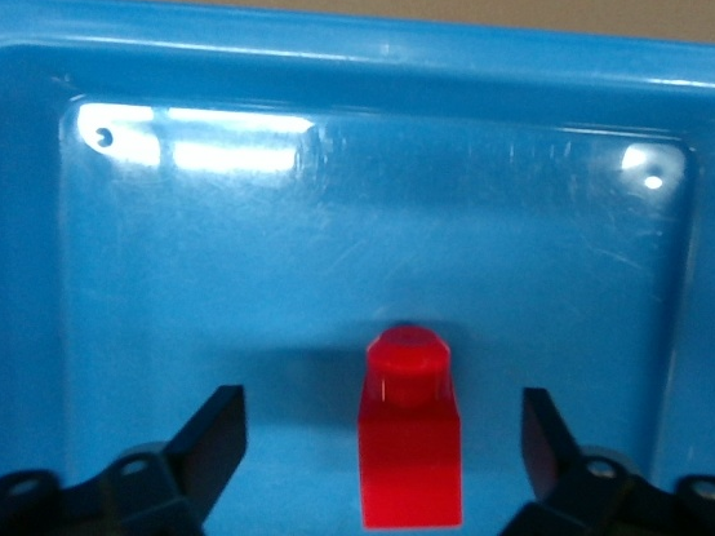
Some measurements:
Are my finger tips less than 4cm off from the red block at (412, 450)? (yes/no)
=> Yes
